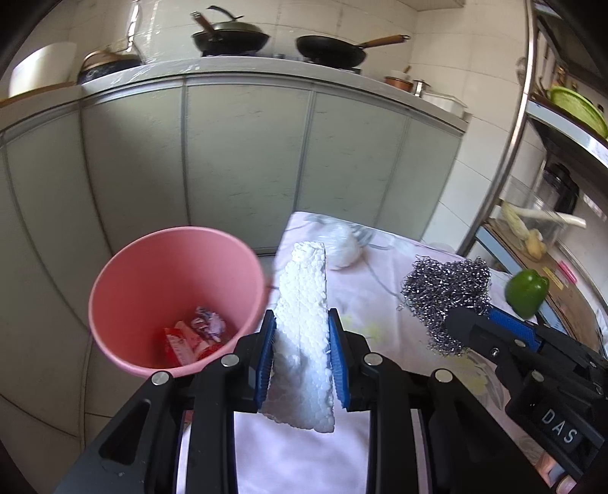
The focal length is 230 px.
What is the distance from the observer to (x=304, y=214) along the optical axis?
0.386m

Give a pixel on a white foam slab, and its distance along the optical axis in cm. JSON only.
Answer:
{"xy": [304, 331], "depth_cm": 10.7}

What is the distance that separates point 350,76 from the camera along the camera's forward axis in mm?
566

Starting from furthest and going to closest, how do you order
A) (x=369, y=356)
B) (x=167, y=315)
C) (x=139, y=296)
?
1. (x=167, y=315)
2. (x=139, y=296)
3. (x=369, y=356)

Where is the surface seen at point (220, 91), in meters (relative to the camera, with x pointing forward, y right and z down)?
(0.521, -0.236, -0.481)

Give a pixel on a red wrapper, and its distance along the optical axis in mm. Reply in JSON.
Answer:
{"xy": [186, 344], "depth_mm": 345}

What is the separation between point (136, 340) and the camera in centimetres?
27.0

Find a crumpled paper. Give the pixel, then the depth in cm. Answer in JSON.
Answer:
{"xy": [207, 323], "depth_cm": 37.9}

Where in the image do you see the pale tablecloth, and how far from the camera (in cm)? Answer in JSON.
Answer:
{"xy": [296, 456], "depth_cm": 13.5}

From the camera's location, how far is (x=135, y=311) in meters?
0.277

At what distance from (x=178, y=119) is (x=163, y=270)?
50.1 centimetres

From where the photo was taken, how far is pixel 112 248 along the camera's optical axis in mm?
717

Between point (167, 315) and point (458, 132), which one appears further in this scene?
point (458, 132)

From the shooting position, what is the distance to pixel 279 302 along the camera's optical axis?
0.117m

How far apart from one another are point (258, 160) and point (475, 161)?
0.945 metres

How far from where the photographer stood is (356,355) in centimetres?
8.5

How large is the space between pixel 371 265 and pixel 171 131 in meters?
0.666

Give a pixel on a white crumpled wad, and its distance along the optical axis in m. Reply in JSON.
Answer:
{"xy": [342, 247], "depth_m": 0.287}

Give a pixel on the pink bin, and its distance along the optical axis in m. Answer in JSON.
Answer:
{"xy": [175, 300], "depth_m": 0.362}

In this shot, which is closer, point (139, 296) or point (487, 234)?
point (139, 296)

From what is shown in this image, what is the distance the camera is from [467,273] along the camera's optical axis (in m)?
0.121

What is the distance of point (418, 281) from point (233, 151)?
0.697 meters

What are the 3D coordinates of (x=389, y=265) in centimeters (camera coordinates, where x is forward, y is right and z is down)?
(33.7, 13.2, 1.1)
